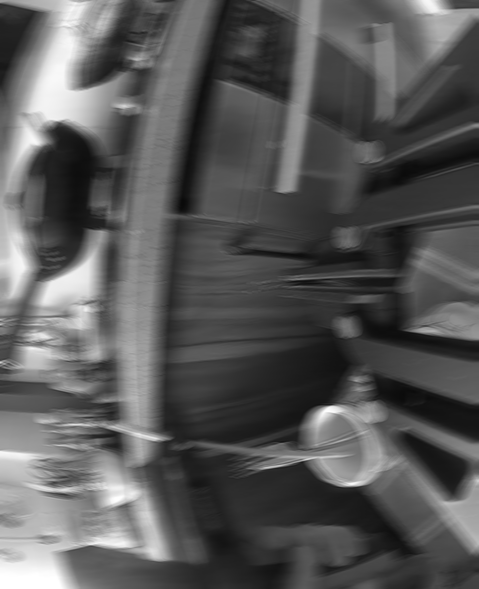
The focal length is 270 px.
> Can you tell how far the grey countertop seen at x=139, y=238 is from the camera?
0.286m
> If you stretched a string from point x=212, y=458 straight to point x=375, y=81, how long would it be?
0.892m
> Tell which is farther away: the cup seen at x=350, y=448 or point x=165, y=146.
Point x=165, y=146
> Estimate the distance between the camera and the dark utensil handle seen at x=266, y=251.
0.383m
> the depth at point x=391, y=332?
0.068m
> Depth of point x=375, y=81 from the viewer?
0.384m
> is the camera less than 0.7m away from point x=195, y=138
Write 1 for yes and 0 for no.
1
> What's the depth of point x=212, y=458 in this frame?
0.509m
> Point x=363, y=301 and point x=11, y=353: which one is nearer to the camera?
Point x=363, y=301
